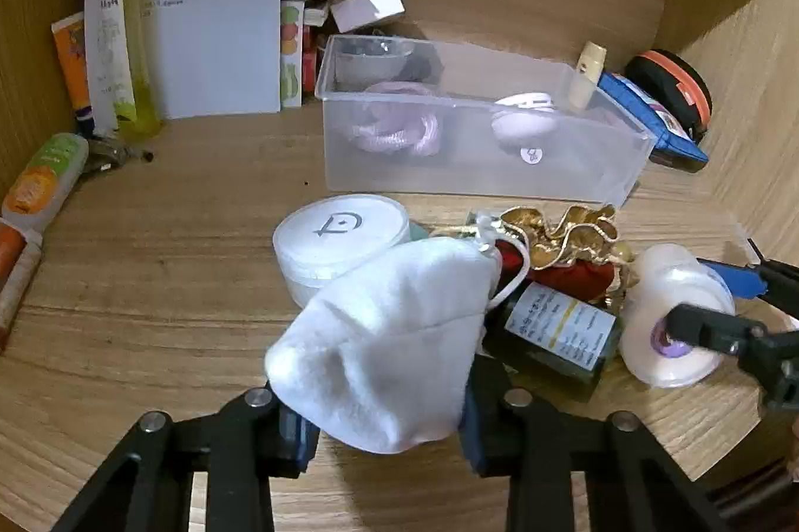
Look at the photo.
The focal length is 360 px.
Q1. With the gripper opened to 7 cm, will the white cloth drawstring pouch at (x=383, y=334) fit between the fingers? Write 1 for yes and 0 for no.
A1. 1

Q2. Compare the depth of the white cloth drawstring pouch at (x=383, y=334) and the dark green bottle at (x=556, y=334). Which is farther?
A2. the dark green bottle

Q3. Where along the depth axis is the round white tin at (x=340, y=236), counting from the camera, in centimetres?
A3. 15.8 cm

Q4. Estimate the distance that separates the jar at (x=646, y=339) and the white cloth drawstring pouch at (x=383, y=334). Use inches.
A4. 5.2 in

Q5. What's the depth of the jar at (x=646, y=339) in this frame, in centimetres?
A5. 13.2 cm

